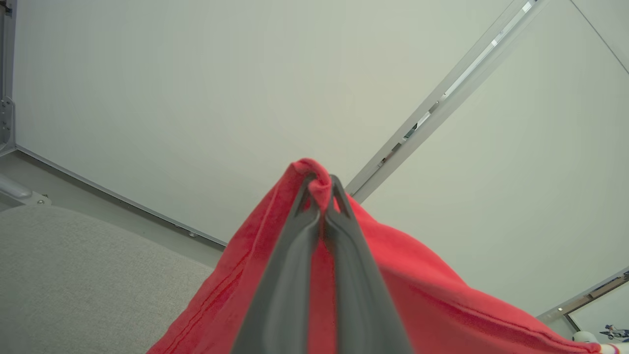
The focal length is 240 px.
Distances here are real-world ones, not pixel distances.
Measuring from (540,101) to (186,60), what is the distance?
924mm

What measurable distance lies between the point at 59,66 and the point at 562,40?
4.190 feet

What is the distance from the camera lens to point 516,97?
0.616 metres

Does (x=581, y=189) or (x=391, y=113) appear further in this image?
(x=581, y=189)

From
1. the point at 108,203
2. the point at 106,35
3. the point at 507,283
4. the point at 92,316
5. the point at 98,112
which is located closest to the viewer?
the point at 92,316

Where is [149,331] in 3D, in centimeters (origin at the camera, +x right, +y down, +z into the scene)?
(-25.6, 25.3, 35.7)

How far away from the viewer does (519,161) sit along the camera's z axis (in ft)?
2.299

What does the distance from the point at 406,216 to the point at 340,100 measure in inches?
18.26

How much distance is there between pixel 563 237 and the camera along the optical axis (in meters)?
0.807

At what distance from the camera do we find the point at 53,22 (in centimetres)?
53.7

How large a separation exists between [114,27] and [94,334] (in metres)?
0.638

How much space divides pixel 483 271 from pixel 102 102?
55.26 inches

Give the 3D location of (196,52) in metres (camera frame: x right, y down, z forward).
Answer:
(-0.287, -0.285, 0.575)

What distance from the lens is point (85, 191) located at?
74.9 cm

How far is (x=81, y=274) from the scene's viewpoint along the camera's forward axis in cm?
35.8

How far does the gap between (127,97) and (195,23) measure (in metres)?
0.290

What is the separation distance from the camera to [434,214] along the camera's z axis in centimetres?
81.0

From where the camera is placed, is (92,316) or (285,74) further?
(285,74)

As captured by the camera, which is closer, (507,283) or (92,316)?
(92,316)

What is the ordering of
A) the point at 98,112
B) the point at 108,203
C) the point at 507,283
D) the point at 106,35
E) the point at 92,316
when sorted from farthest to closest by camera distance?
the point at 507,283, the point at 108,203, the point at 98,112, the point at 106,35, the point at 92,316

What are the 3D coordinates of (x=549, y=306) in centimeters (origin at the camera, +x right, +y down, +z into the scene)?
(97.7, 57.3, 93.9)

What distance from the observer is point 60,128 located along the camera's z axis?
68.9 cm

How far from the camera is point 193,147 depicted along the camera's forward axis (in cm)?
71.1
